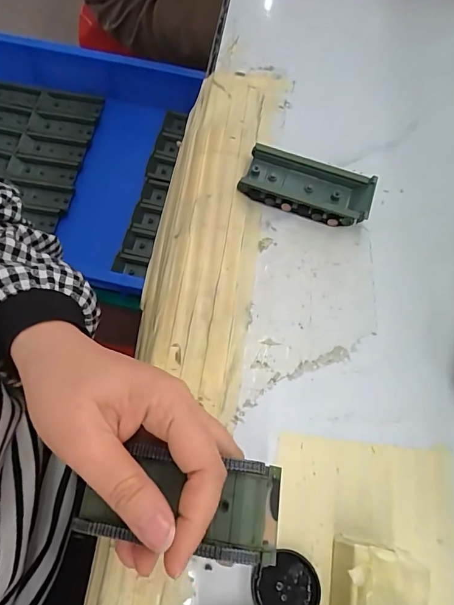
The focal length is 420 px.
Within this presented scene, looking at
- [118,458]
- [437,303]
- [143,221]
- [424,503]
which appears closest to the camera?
[118,458]

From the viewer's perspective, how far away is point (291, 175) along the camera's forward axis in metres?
0.345

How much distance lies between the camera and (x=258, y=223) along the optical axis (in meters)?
0.327

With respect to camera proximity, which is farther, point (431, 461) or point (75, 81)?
point (75, 81)

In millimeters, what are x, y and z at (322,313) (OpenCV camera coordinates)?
(67, 9, 301)

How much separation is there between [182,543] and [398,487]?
0.146 meters

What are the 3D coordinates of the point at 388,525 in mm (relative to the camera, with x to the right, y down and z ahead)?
(93, 130, 247)

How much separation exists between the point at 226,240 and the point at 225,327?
6.7 cm

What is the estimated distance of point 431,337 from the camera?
302 mm

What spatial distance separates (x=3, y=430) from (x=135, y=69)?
1.944ft

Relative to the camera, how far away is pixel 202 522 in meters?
0.175

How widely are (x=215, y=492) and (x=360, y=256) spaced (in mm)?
215

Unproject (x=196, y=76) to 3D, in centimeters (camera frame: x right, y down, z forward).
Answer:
(-4.7, -33.2, 62.3)

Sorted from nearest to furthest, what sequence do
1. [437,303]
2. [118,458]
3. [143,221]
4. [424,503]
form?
[118,458]
[424,503]
[437,303]
[143,221]

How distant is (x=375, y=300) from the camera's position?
310 mm

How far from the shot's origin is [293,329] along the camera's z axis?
0.294 metres

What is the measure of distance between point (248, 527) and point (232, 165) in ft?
0.866

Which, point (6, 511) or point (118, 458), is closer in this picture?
point (118, 458)

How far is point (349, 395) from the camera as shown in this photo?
0.911 feet

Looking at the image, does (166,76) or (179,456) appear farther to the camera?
(166,76)

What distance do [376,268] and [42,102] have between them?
608 millimetres

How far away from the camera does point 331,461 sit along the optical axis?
0.850 feet

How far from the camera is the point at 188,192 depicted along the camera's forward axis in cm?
32.9
